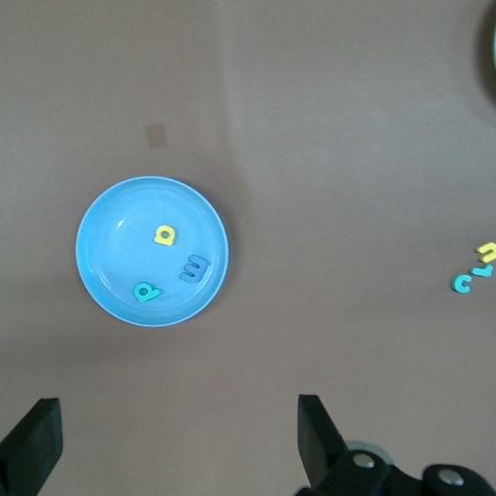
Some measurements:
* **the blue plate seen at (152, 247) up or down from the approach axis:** Up.
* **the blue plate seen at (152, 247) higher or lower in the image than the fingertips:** Higher.
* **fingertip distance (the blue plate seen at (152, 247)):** 386 mm.
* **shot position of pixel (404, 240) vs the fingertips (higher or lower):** Higher.
